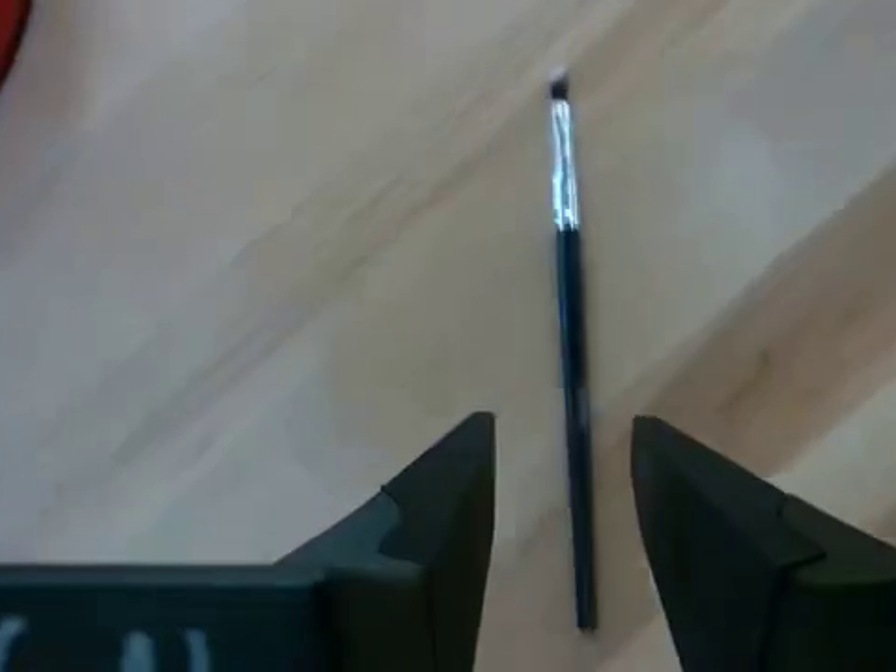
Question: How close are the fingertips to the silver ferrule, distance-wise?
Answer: 6.4 cm

